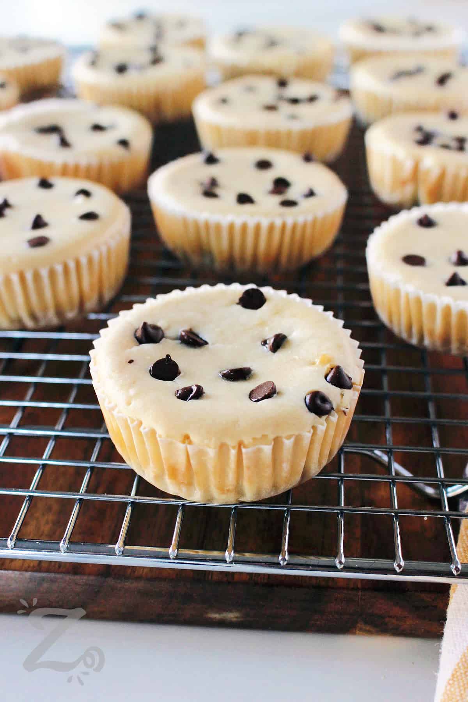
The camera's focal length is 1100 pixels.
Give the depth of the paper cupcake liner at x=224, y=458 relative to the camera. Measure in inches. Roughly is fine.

about 11 inches

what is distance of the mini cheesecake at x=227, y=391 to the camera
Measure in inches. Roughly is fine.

about 11 inches

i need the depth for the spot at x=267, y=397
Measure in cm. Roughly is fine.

about 28 centimetres

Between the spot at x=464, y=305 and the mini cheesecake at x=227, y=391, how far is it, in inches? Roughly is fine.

about 3 inches

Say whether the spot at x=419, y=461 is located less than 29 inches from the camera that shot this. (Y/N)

Y

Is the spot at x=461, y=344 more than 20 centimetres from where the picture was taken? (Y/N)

Y

